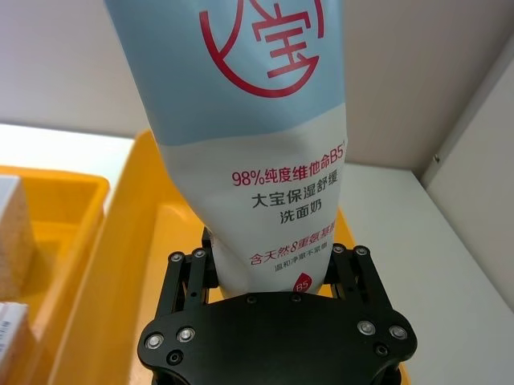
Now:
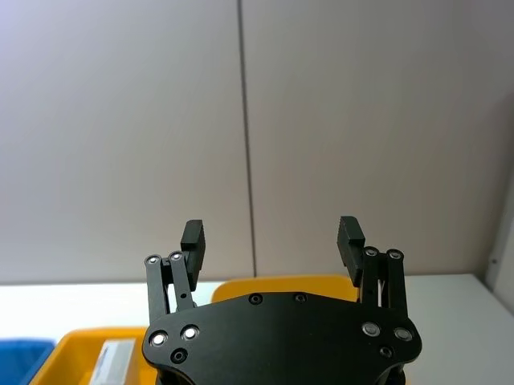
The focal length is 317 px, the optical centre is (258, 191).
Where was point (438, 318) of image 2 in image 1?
[374, 205]
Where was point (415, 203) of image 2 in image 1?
[386, 81]
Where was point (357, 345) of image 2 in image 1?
on the gripper
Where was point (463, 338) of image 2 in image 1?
[393, 224]
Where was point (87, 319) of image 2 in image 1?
out of view
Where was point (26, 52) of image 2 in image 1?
out of view
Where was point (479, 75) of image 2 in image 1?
out of view
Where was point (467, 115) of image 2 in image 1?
out of view
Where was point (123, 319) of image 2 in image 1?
[15, 164]
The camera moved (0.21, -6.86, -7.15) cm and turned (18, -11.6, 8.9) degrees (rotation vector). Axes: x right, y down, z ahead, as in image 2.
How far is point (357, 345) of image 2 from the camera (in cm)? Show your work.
Match in image 1: it moves with the camera, so can't triangulate
Depth by eye: about 10.1 cm
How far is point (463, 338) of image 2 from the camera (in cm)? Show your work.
Match in image 1: (393, 224)
Lens distortion: small
With the camera's turn undone = (393, 224) rotated by (-18, 11.6, -8.9) degrees = (506, 310)
Shift in x = 506 - 463 = 43 px
Pixels from centre = 506 - 258 = 248 px
Depth = (focal length * move right - pixels from centre * move ahead) / shift = (317 * 0.21 - 248 * (-7.15)) / 43 = (66.57 - (-1773.2)) / 43 = 1839.77 / 43 = 42.8 cm
